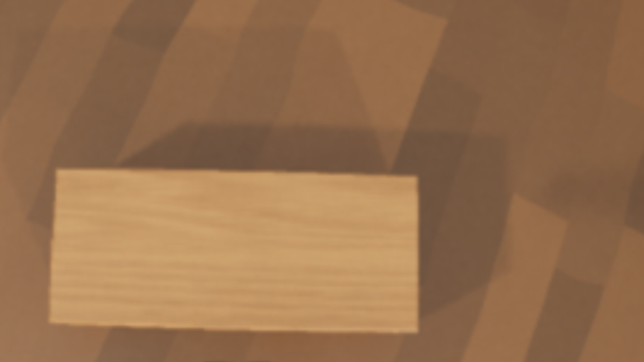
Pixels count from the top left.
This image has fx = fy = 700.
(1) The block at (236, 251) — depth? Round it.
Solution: 7 inches
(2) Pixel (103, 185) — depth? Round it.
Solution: 7 inches
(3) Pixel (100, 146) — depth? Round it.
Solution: 8 inches
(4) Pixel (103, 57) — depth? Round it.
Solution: 8 inches
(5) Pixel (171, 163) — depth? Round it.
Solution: 8 inches
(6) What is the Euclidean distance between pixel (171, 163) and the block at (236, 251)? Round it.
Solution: 2 inches
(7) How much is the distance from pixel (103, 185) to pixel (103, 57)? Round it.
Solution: 2 inches
